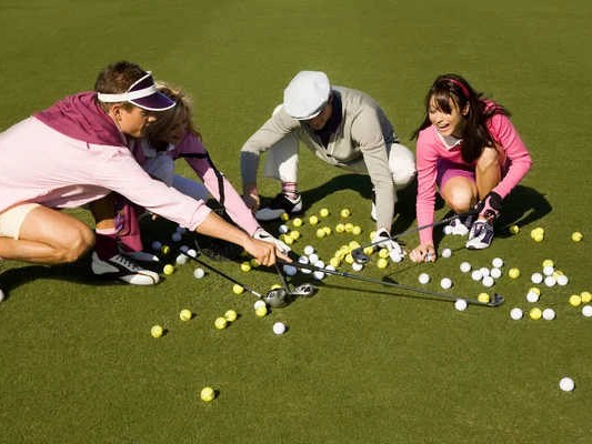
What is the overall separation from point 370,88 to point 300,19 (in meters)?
4.36

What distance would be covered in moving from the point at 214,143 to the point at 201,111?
3.44 feet

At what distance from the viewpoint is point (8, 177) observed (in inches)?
154

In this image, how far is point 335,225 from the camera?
17.4ft

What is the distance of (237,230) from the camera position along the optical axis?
12.4ft

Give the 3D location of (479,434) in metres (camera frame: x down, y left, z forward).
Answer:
(1.10, -0.94, 3.24)

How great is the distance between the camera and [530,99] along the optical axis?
25.3ft

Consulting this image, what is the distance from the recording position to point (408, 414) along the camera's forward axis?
132 inches

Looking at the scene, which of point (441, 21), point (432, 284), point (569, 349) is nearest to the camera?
point (569, 349)

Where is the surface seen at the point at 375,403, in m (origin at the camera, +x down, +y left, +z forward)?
(0.99, -0.44, 3.43)

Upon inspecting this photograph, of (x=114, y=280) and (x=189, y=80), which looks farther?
(x=189, y=80)

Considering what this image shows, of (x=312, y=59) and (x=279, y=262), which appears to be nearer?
(x=279, y=262)

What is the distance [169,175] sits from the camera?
4565 millimetres

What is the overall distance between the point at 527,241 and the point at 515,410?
1.88 m

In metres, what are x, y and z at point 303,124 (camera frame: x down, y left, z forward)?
(-0.77, -0.06, 4.94)

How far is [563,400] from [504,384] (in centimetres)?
31

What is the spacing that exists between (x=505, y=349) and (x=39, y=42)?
9.36m

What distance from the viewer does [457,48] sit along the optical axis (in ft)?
32.1

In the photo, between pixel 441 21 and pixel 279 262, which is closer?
pixel 279 262

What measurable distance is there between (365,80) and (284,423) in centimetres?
606

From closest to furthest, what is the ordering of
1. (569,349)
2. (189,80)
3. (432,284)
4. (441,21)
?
(569,349)
(432,284)
(189,80)
(441,21)

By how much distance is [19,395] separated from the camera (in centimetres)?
351

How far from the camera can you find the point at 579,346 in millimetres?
3806
